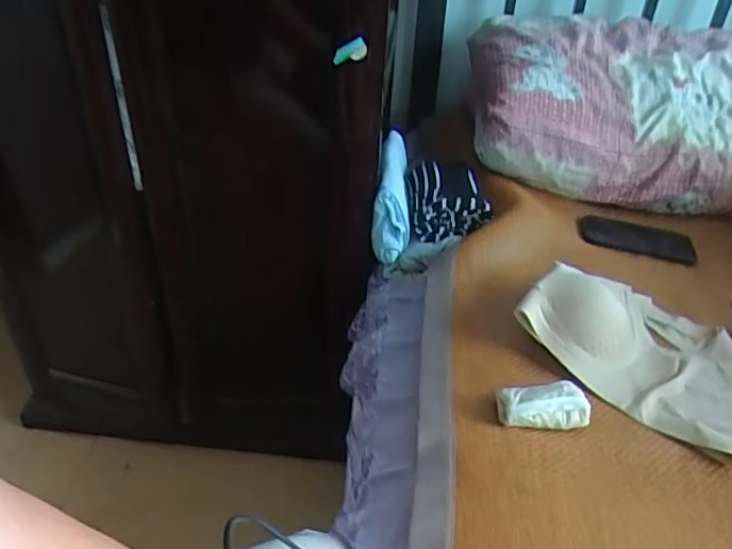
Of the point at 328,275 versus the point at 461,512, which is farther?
the point at 328,275

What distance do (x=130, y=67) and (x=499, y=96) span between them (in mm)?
604

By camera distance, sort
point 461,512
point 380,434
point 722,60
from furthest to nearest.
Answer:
point 722,60, point 380,434, point 461,512

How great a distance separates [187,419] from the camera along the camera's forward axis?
1221 mm

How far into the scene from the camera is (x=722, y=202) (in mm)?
1038

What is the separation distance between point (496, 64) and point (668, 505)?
799 mm

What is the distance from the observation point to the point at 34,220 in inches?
41.57

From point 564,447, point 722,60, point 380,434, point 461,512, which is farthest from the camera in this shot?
point 722,60

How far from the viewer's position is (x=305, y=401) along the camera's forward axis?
117.4 cm

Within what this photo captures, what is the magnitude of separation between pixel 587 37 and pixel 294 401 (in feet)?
2.955

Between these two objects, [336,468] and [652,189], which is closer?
[652,189]

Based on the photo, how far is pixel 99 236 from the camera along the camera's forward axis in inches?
40.25

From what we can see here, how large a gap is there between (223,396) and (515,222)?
0.653 metres

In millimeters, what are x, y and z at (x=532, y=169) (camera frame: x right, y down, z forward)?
(282, -178, 1035)

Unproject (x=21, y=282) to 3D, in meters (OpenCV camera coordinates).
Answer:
(-0.650, 0.015, 1.103)

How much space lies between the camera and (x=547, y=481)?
605 mm

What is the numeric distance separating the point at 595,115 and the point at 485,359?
1.765 feet

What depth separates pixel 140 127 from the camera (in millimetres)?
900

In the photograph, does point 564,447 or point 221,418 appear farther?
point 221,418

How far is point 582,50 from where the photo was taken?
44.51 inches

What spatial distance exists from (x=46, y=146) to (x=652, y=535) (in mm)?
876

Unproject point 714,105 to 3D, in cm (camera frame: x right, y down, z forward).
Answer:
(62.5, -30.3, 111.0)

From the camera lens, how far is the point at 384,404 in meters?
0.746
